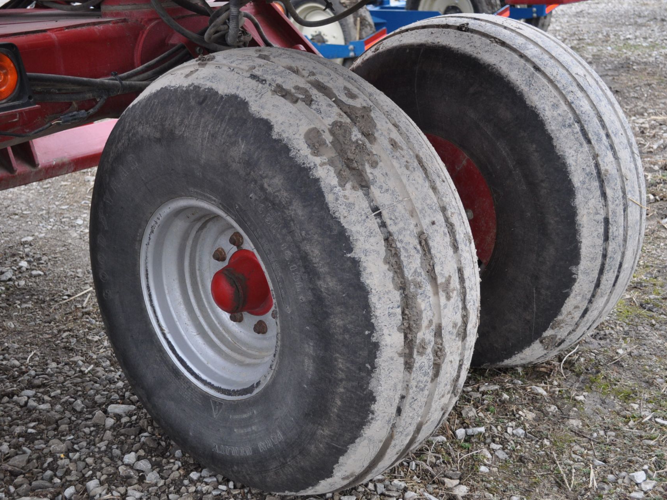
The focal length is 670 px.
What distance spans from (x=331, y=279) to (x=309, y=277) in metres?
0.06

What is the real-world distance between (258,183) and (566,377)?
1.50 meters

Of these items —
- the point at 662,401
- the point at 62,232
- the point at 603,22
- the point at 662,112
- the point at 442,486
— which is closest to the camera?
the point at 442,486

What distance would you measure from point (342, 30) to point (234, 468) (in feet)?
15.1

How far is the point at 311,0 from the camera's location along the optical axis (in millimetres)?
5810

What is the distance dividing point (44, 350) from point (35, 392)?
0.32 metres

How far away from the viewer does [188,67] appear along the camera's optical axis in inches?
69.1

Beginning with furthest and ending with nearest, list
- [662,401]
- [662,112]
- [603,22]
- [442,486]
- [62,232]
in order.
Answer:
1. [603,22]
2. [662,112]
3. [62,232]
4. [662,401]
5. [442,486]

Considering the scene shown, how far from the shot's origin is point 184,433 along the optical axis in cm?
190

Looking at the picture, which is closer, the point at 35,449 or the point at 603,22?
the point at 35,449

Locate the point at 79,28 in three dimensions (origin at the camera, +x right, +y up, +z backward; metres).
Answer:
(-0.83, 0.73, -2.19)

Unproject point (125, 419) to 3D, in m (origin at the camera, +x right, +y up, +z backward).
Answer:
(-0.69, -0.56, -2.21)

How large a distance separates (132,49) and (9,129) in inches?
20.0

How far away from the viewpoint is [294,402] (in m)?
1.60

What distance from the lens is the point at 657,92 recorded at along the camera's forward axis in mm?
5903

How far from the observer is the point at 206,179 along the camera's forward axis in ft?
5.34

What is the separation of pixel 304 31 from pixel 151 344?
14.5 feet

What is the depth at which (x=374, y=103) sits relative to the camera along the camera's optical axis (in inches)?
64.4

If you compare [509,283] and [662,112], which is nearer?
[509,283]

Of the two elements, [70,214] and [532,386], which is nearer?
[532,386]

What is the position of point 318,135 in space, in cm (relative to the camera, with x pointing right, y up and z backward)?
(-3, 25, -149)

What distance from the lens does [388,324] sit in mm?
1445

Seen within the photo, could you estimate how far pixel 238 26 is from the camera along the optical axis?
6.48ft
